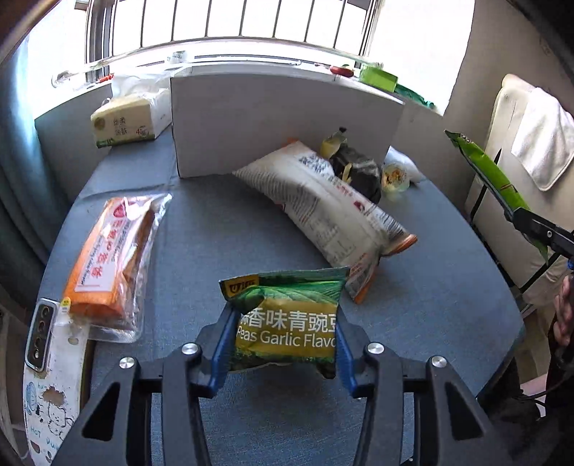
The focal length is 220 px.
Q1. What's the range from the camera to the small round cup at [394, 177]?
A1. Maybe 27.3 cm.

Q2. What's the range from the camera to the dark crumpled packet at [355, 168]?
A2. Maybe 18.5 cm.

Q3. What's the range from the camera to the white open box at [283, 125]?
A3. Maybe 22.4 cm.

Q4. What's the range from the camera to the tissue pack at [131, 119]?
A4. Maybe 26.5 cm.

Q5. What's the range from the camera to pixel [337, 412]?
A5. Maybe 10.0 cm.

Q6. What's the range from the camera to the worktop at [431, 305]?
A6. Maybe 16.5 cm.

